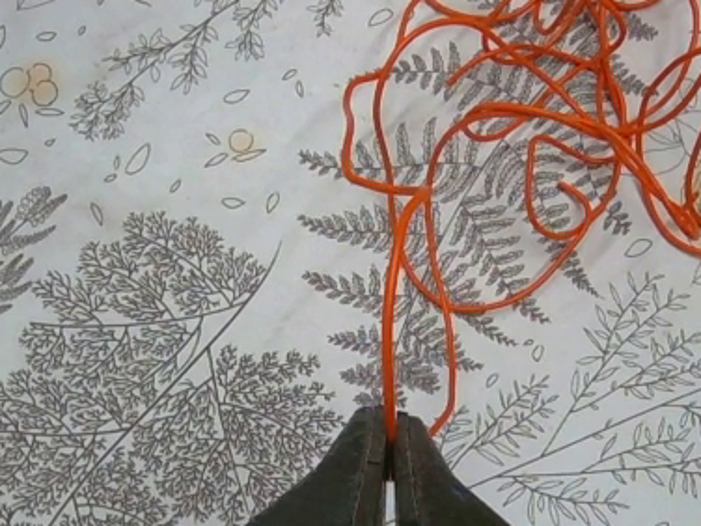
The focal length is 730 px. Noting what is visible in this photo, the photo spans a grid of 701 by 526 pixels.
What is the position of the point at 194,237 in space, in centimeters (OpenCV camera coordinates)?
(-4.8, -0.7, 23.2)

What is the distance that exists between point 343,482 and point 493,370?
133 millimetres

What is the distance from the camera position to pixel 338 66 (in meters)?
0.237

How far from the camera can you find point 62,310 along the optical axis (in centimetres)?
23.0

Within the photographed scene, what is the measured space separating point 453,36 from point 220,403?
0.136 m

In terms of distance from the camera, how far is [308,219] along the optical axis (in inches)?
9.12

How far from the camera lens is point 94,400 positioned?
0.227 m

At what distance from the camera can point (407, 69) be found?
23.7 cm

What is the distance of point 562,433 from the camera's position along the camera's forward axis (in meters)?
0.222

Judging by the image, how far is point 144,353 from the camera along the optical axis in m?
0.228

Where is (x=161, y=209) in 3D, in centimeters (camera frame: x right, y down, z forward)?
(-5.8, -1.6, 23.3)

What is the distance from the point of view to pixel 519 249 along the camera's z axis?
229 mm

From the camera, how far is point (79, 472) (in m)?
0.224

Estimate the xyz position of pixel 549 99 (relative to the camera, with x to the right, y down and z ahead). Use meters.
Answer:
(0.063, -0.051, 0.234)

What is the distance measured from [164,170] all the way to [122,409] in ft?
0.246

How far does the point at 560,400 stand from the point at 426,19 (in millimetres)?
127

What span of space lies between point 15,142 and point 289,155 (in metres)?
0.085

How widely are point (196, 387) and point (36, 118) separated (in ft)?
0.318
